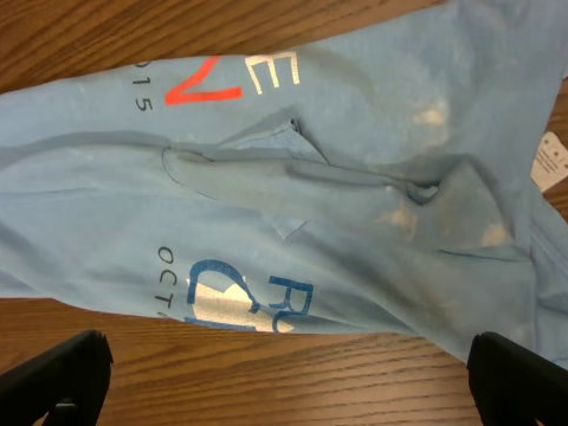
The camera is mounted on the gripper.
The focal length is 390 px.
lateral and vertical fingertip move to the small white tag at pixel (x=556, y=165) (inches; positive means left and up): [-5.9, 0.2]
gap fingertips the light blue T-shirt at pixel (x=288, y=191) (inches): 6.0
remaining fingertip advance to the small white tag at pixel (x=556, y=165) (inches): 5.3
